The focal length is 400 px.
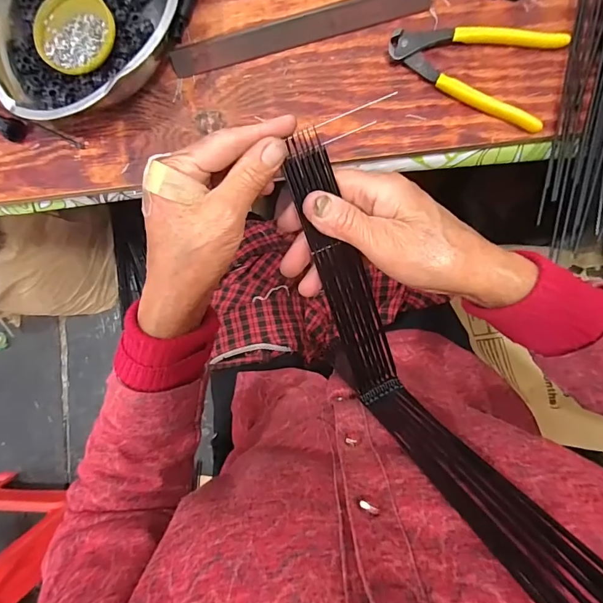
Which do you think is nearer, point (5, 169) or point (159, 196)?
point (159, 196)

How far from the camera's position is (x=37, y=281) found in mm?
948

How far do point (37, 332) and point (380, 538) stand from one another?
4.467 ft

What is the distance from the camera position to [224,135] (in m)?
0.235

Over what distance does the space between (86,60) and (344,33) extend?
267mm

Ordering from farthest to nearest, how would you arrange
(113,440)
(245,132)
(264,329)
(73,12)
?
(264,329), (73,12), (113,440), (245,132)

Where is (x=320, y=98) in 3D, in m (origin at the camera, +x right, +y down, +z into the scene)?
(0.019, -0.211, 0.402)

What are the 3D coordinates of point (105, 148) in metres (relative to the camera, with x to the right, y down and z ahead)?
(-0.216, -0.170, 0.416)

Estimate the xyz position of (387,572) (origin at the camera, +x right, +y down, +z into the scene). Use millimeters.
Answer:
(35, 113, 178)

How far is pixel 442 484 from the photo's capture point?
0.740 feet

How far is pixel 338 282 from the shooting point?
30.4cm

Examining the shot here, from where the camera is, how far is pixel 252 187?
0.791 ft

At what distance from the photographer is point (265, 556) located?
19.3 cm

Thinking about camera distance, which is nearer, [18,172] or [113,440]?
[113,440]

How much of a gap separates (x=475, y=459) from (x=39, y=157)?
50.1 cm

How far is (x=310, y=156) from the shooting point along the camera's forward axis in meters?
0.257

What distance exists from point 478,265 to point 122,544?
0.941ft

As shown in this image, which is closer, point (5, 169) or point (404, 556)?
point (404, 556)

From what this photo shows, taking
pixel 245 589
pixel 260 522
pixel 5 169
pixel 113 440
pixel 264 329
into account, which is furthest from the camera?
pixel 264 329

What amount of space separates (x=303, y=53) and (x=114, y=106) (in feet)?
0.700

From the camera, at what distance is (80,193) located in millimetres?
426

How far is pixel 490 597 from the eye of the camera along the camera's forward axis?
0.163 metres
